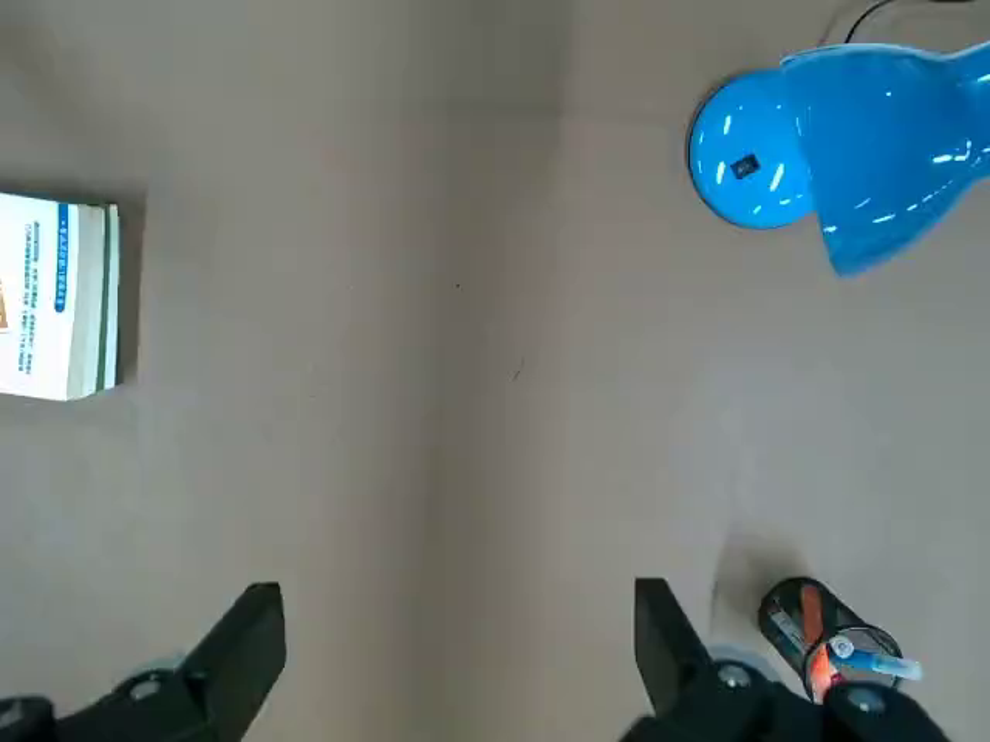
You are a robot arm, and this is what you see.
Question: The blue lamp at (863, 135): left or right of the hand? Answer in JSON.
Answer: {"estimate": "right"}

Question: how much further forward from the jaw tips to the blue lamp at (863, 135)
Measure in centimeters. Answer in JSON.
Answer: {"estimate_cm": 10.5}

